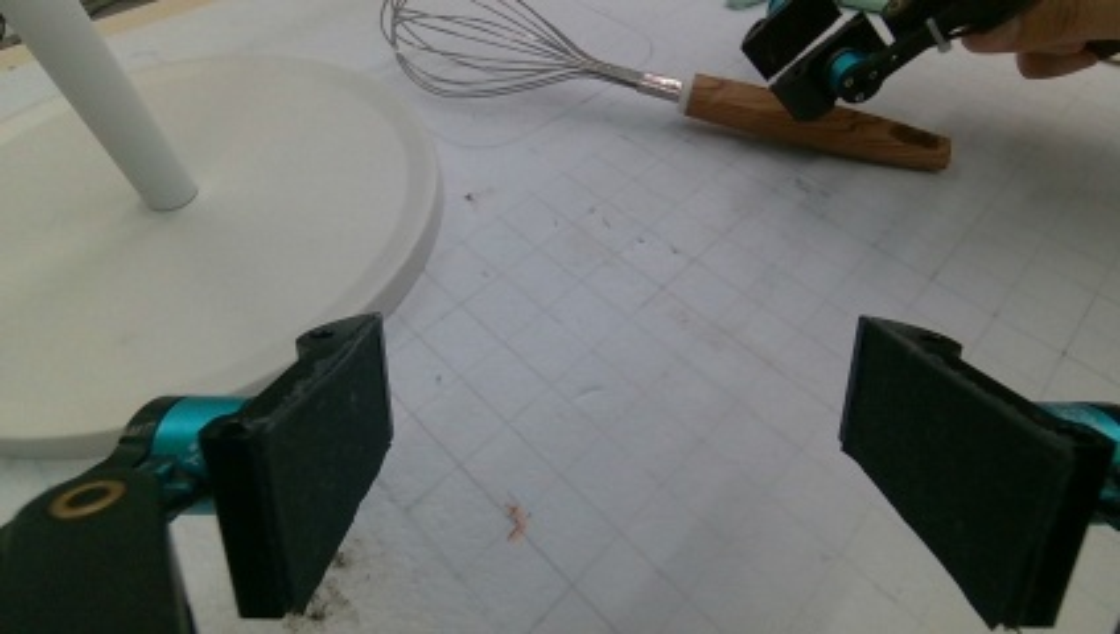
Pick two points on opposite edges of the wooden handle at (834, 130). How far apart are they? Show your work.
Actual span: about 11.6 cm
Endpoints: (690, 94), (946, 158)
Span in pixels = sqrt((946 - 690)^2 + (158 - 94)^2) = 264 px
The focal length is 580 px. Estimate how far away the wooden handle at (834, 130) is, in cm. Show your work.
Distance from the camera = focal length * actual span / span in pixels = 580 * 11.6 / 264 = 25.5 cm
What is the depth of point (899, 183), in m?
0.25
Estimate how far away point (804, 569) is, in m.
0.16
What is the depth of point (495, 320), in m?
0.20
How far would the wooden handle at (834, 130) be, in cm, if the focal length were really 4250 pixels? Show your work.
Distance from the camera = focal length * actual span / span in pixels = 4250 * 11.6 / 264 = 186.7 cm
